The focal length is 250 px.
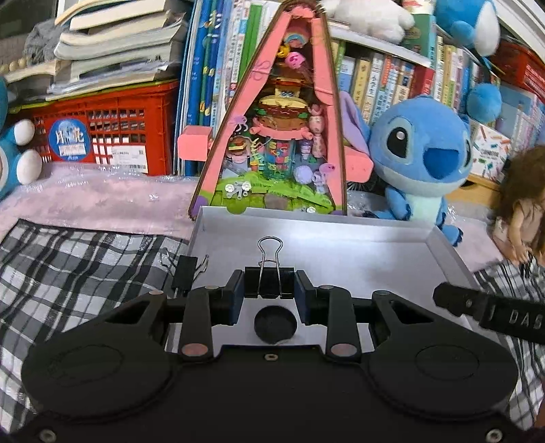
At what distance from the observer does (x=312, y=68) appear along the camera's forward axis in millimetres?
191

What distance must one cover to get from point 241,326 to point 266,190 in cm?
14.4

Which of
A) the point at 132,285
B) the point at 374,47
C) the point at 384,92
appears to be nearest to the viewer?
the point at 132,285

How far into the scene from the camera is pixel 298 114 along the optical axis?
232 millimetres

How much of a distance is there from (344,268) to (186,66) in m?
0.31

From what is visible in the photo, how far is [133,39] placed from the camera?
0.714ft

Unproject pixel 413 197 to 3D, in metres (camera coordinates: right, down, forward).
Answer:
(0.178, -0.021, 0.281)

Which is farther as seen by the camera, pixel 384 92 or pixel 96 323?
pixel 384 92

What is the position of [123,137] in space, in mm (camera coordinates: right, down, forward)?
(-210, -110, 306)

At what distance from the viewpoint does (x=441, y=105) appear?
0.23 metres

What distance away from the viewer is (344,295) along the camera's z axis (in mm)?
92

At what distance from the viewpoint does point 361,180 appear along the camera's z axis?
29.1 centimetres

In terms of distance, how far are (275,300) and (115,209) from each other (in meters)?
0.21

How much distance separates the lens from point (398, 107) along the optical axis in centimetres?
25.1

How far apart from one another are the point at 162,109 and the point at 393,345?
1.078 feet

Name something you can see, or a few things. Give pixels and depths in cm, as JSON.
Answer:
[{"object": "white tray", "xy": [341, 239], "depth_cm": 27.6}, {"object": "black disc", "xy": [275, 323], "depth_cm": 18.4}, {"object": "black binder clip", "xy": [269, 283], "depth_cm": 14.2}]

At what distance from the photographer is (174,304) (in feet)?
0.29

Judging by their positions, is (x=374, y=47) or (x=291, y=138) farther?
(x=374, y=47)
